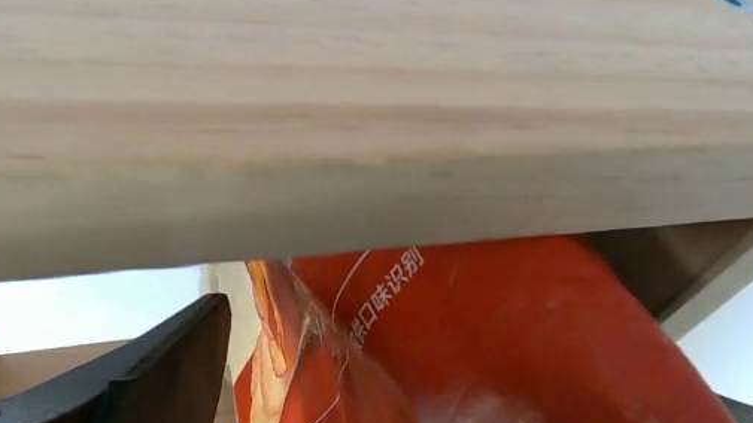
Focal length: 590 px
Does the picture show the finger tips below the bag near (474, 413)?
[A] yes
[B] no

[B]

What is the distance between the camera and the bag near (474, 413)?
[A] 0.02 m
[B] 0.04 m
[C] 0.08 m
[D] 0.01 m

[C]

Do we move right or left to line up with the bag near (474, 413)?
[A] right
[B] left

[A]

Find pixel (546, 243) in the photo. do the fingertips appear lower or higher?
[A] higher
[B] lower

[B]

